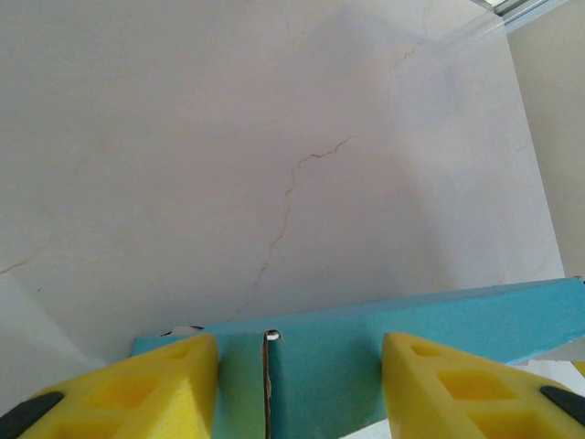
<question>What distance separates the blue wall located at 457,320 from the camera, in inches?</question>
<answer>4.8</answer>
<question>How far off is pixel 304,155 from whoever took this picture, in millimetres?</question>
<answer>267</answer>
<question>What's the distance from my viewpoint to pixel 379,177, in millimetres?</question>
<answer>313</answer>
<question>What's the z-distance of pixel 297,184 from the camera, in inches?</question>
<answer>10.1</answer>
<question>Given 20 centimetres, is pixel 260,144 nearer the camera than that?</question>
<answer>No</answer>
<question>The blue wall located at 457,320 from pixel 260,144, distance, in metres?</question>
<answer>0.168</answer>
